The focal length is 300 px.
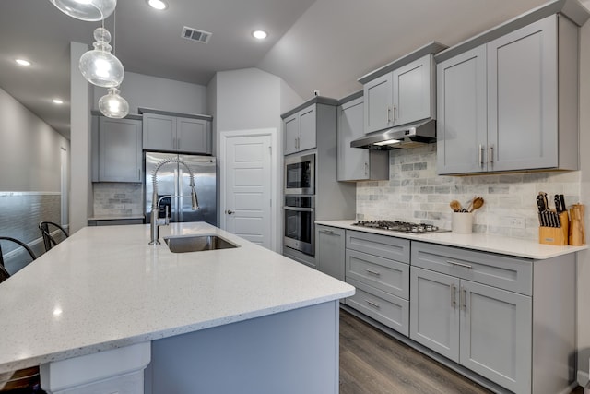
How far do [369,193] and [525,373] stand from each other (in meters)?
2.21

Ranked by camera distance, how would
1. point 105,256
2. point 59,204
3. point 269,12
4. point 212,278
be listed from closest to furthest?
point 212,278
point 105,256
point 269,12
point 59,204

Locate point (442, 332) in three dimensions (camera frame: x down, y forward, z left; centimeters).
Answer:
(94, 206, -102)

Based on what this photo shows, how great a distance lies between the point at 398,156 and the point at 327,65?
53.7 inches

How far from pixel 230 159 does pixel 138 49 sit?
5.77ft

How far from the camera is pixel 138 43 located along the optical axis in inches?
142

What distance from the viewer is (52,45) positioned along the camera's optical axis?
11.9 ft

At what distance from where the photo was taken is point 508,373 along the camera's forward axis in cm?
169

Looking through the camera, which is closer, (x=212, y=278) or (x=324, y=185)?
(x=212, y=278)

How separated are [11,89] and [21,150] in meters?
1.20

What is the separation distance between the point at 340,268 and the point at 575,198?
1906 millimetres

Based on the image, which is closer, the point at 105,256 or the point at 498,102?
the point at 105,256

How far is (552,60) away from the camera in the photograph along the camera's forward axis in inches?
68.3

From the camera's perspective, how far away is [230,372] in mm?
860

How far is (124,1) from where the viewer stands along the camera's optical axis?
280 centimetres

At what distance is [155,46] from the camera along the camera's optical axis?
3.67 metres

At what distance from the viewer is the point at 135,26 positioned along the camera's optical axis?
3.24 metres

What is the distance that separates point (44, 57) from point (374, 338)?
526 centimetres

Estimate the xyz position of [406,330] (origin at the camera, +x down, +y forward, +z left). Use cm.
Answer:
(105, 233, -87)

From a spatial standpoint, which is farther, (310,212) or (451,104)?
(310,212)

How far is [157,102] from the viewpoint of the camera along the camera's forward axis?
4.61 m

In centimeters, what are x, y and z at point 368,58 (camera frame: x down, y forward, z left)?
(-144, 309, -76)

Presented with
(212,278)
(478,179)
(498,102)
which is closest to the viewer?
(212,278)
